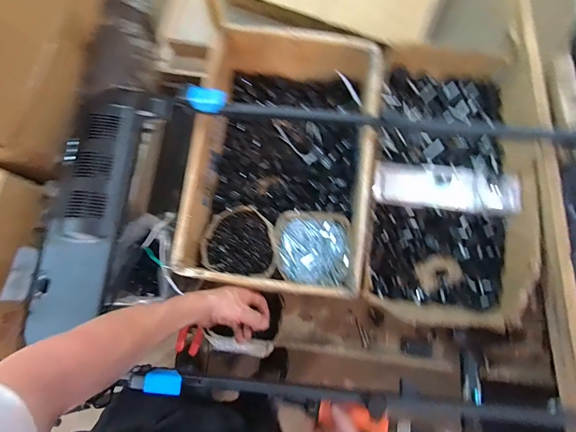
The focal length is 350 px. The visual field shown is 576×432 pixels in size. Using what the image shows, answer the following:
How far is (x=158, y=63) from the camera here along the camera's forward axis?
80.0 cm

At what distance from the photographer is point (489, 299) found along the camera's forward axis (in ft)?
2.39

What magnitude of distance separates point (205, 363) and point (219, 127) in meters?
0.98

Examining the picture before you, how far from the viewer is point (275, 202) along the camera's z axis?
0.81 meters

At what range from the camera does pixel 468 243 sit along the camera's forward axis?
76.7 cm

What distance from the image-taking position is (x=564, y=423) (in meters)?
0.66

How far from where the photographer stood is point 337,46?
71.8 cm

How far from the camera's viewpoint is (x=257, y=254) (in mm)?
735

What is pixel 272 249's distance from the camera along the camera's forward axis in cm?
72.3

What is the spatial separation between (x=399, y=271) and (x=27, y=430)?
26.70 inches

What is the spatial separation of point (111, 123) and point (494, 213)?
2.594 feet

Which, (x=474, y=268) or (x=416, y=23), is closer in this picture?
(x=474, y=268)

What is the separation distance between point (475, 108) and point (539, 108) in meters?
0.14

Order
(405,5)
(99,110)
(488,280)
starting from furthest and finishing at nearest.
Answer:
(405,5) → (488,280) → (99,110)

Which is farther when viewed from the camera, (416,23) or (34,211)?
(416,23)

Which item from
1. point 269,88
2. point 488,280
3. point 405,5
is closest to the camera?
point 488,280

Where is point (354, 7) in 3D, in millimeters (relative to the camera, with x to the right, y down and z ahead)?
(332, -1044, 1730)

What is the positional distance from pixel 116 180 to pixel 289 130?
406 mm

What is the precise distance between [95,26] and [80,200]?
0.39 meters

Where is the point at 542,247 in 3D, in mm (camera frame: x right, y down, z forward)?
(496, 62, 672)

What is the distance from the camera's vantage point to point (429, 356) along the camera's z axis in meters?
0.81

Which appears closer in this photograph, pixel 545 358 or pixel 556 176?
pixel 556 176

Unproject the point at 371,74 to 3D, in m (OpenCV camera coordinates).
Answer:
(0.172, -0.291, 0.710)
